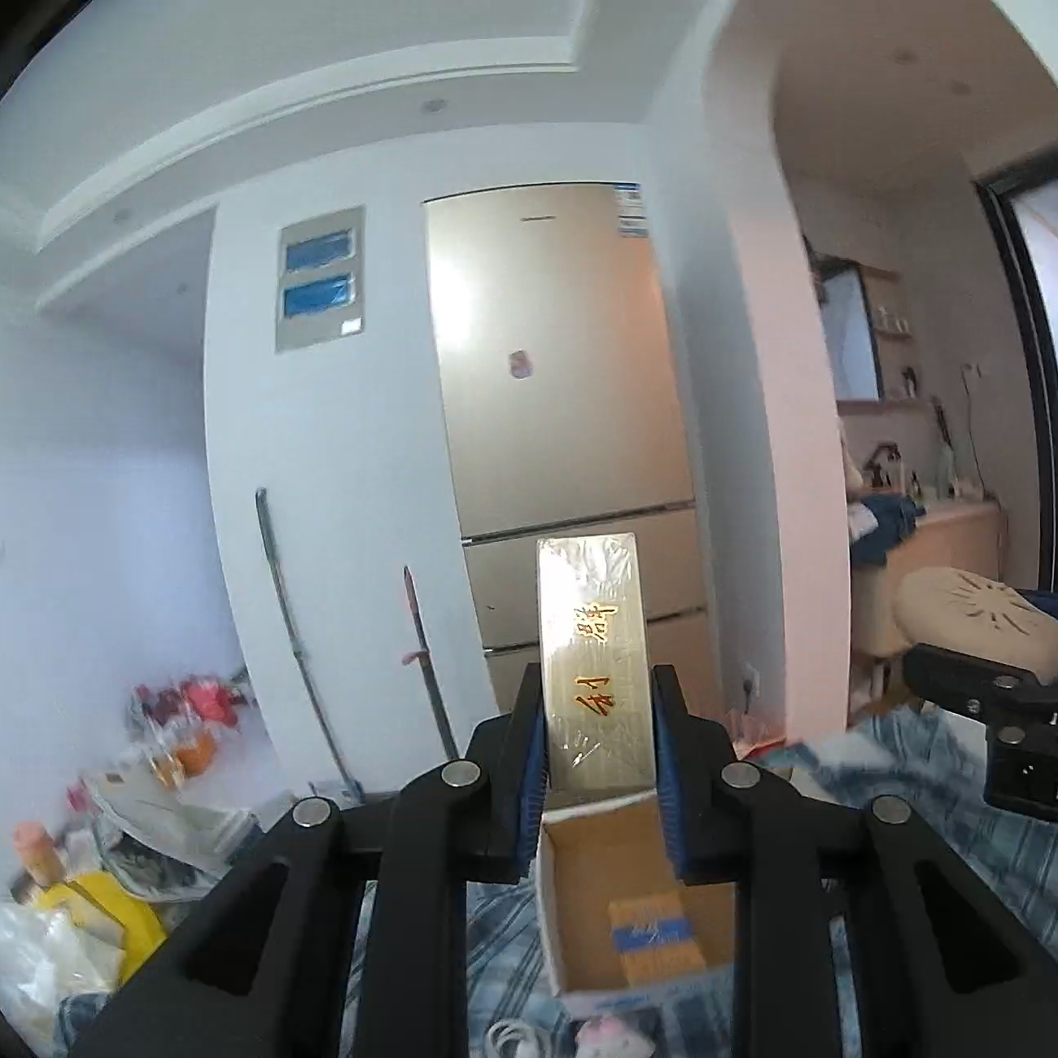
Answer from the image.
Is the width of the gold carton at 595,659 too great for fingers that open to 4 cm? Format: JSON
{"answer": false}
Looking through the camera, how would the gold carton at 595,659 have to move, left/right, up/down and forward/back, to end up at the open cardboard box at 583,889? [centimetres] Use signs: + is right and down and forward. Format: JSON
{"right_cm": -1.2, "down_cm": 25.1, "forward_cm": 23.5}
